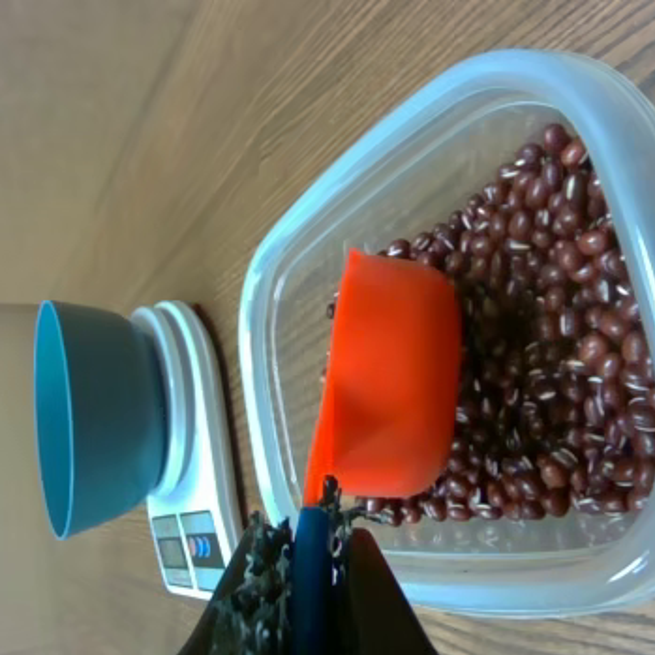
Along its longest axis, the orange scoop measures 0.057 meters.
Along the camera's viewing axis, the orange scoop is 0.134 meters out.
In this image, the depth of the blue bowl is roughly 0.372 meters.
As far as I can tell, the scale is 0.419 meters from the camera.
The real-world distance between the blue bowl near (x=98, y=378) and the orange scoop near (x=385, y=415) is approximately 0.284 meters.
